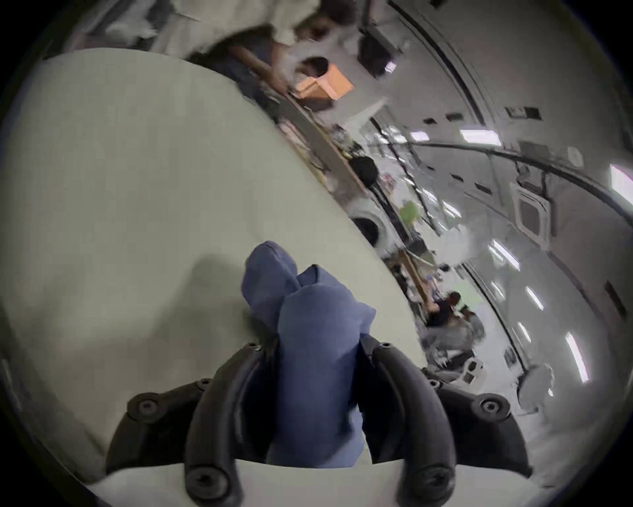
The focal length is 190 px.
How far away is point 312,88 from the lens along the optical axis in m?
4.371

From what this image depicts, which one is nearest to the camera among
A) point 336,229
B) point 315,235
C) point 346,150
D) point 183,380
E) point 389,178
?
point 183,380

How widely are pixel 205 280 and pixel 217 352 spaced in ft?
0.251

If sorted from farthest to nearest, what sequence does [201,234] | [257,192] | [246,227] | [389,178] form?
[389,178]
[257,192]
[246,227]
[201,234]

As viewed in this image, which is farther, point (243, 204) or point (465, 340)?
point (465, 340)

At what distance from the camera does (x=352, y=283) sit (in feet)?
1.770

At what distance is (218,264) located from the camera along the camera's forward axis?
0.201 m

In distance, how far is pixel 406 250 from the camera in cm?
154.5

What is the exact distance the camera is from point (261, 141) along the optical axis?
52.5 centimetres

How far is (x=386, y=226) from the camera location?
1.433m

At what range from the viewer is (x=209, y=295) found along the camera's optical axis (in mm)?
173

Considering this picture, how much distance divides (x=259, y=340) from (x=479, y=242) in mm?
7846

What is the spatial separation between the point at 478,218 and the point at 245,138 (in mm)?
8107

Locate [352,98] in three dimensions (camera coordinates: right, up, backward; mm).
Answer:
(1091, 4710, -4354)

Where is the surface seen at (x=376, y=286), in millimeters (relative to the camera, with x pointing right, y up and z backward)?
(253, -139, -771)

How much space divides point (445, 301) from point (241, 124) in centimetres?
228.0

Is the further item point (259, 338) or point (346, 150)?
point (346, 150)

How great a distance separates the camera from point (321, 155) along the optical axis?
114.7 centimetres

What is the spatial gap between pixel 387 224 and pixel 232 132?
4.274 feet

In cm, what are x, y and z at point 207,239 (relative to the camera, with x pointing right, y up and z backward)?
(-13.2, 1.8, -20.3)

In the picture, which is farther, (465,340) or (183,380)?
(465,340)

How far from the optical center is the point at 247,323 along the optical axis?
0.196 metres

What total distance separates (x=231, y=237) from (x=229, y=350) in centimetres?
14.6
